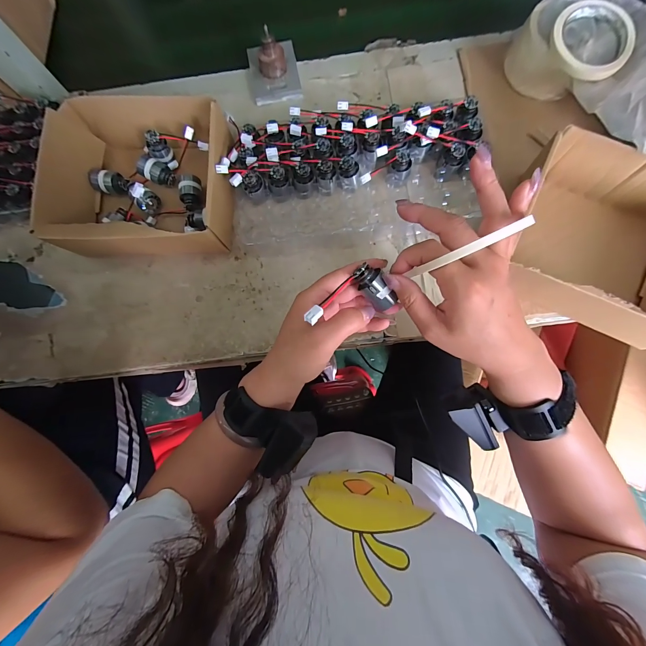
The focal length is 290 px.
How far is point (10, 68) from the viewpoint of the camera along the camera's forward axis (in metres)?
0.380

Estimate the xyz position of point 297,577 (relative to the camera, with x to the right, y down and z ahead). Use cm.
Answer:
(-1.6, 15.9, 18.3)

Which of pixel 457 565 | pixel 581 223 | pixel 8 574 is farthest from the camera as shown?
pixel 581 223

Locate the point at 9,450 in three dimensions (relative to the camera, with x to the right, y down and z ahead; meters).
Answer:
(-0.293, 0.119, 0.273)

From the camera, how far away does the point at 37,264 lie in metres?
0.403

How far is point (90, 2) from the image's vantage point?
0.613m

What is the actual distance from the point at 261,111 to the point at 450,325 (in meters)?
0.424

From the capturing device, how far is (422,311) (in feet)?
0.770

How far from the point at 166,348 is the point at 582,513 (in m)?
0.460

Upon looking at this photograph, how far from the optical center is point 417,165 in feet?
1.322

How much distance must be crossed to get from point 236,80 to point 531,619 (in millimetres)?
663

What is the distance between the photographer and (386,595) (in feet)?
0.607

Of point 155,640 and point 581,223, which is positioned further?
point 581,223

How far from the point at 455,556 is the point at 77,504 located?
1.240 ft

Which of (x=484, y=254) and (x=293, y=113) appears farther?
(x=293, y=113)

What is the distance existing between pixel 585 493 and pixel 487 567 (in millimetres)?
119

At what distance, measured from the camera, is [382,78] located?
43.6cm

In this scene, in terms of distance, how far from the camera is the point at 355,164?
0.374m

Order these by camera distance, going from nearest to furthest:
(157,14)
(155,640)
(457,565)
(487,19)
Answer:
(155,640), (457,565), (157,14), (487,19)

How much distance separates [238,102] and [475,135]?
336 millimetres

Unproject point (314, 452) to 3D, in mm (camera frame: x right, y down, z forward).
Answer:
(-11, 169, 379)

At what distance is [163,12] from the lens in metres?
0.732

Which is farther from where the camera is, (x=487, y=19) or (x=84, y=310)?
(x=487, y=19)
